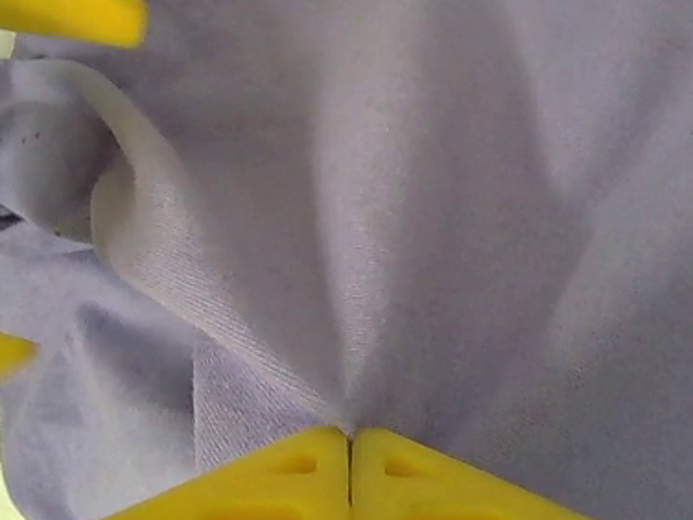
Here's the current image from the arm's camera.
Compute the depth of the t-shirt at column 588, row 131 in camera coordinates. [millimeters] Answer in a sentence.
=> Along the camera's viewing axis, the t-shirt at column 588, row 131 is 178 mm out.
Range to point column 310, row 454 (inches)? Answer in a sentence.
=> In camera coordinates, point column 310, row 454 has a depth of 3.3 in.
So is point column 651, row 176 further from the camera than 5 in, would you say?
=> yep
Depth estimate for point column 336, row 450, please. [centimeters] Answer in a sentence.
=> The distance from the camera to point column 336, row 450 is 8.5 cm.
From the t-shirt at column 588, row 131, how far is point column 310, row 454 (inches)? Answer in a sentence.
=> distance from the t-shirt at column 588, row 131 to point column 310, row 454 is roughly 4.9 in
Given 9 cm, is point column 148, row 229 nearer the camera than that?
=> nope
